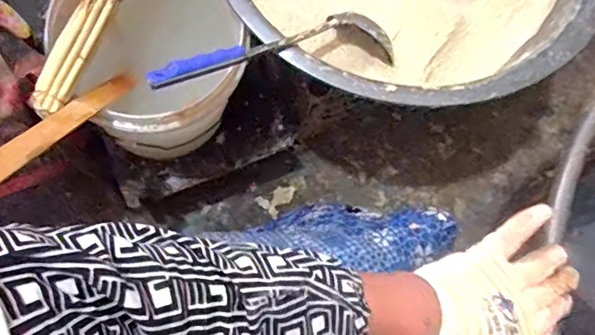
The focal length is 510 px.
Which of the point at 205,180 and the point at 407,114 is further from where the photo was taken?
the point at 407,114

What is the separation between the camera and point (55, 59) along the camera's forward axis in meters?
0.538

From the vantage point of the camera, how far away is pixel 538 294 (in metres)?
0.442

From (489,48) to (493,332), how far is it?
19.30 inches

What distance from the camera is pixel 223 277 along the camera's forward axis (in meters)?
0.299

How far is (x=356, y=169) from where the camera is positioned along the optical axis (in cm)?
100.9

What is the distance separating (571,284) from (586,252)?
161mm

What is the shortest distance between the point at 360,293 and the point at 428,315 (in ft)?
0.190

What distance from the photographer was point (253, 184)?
3.146ft

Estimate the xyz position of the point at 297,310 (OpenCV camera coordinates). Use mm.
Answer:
(-2, 86, 319)

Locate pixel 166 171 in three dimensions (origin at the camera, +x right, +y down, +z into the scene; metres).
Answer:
(-0.215, 0.006, 0.813)

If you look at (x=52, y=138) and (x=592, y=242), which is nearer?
(x=52, y=138)

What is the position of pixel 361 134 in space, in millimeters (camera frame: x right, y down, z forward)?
(118, -65, 1024)

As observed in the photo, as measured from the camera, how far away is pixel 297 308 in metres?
0.318

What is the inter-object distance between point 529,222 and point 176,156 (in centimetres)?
52.8

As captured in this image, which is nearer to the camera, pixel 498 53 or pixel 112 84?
pixel 112 84

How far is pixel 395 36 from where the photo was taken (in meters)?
0.725

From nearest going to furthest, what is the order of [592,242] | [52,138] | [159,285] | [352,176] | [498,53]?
[159,285] < [52,138] < [592,242] < [498,53] < [352,176]

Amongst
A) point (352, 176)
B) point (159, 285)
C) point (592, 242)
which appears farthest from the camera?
point (352, 176)

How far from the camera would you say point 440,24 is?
0.743 metres

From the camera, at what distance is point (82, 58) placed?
0.555m

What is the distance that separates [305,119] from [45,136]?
1.582 ft

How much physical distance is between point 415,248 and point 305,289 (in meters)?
0.206
